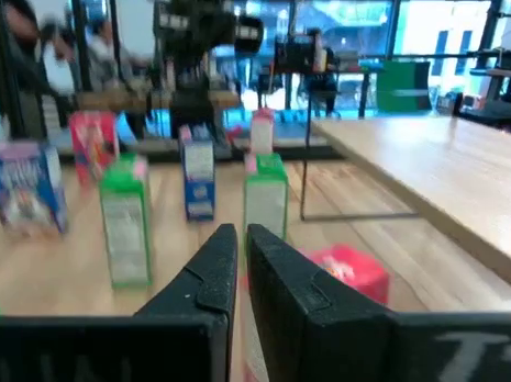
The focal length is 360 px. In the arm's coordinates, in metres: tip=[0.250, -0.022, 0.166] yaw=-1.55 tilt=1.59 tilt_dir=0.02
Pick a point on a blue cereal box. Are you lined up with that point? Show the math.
Blue cereal box: pixel (22, 163)
Going straight down, the gripper lands: below the picture
Gap right in the picture ≈ -0.245 m
Gap up in the picture ≈ 0.317 m
Picture right, in the arm's axes = (cos(yaw), sin(yaw)) = (cos(-1.55), sin(-1.55)) = (0.021, -1.000)
Picture up, in the arm's axes = (-sin(yaw), cos(yaw)) = (1.000, 0.021)
Move = gap right × picture right + gap up × picture up = -0.245 × (0.021, -1.000) + 0.317 × (1.000, 0.021) = (0.312, 0.252) m
New position = tip + move = (0.250, -0.022) + (0.312, 0.252) = (0.562, 0.230) m
Distance to move = √(0.312² + 0.252²) = 0.401 m
Lined up (within 0.02 m)? 0.401 ≥ 0.02, so no
